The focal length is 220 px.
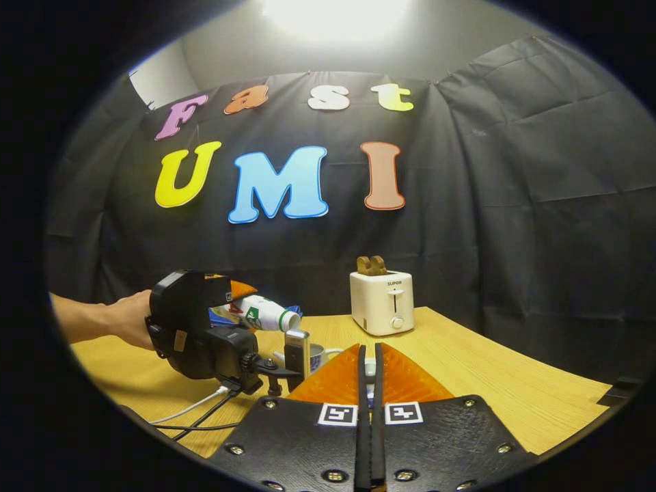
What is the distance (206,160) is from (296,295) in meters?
0.71

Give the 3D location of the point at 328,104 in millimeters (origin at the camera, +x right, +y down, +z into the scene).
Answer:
(-32, -753, 831)

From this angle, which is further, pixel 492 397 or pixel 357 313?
pixel 357 313

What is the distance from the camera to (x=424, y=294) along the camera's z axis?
711mm

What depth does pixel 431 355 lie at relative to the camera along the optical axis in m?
0.32

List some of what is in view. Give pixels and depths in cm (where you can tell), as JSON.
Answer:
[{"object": "bottle", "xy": [267, 316]}, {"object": "white toaster", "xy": [380, 301], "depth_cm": 46.3}, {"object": "teapot lid", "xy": [370, 374]}, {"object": "table", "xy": [506, 390], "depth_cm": 14.2}, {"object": "white teapot", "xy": [320, 354], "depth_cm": 28.0}]

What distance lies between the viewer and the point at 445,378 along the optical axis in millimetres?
227

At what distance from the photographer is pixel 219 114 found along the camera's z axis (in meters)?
0.80

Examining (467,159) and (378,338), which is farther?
(467,159)

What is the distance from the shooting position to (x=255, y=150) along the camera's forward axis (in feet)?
2.53

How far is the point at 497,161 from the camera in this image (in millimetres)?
492

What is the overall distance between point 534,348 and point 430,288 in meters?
0.45

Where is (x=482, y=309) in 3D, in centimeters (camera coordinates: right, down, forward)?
(47.3, 22.8, 52.6)

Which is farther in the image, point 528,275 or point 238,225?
point 238,225

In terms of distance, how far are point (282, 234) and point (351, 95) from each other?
0.85 m

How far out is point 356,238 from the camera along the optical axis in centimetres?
74.9

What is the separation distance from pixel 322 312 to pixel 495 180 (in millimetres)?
773

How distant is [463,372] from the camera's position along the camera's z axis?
229 millimetres
